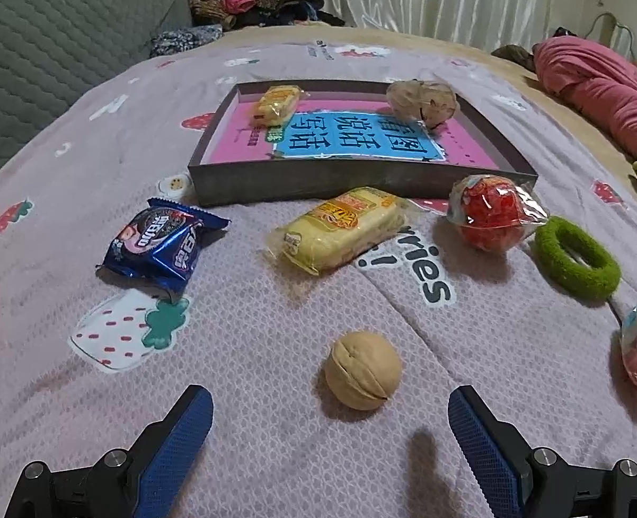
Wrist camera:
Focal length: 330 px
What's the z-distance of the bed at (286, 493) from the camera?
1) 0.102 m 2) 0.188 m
1
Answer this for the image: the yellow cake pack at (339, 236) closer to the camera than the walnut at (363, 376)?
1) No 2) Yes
1
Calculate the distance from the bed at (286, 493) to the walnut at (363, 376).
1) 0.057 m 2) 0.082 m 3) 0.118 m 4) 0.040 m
1
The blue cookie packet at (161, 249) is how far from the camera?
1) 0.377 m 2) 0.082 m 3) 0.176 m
3
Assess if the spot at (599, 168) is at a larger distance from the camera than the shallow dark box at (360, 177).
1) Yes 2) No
1
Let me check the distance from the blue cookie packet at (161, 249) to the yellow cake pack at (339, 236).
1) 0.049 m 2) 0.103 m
2
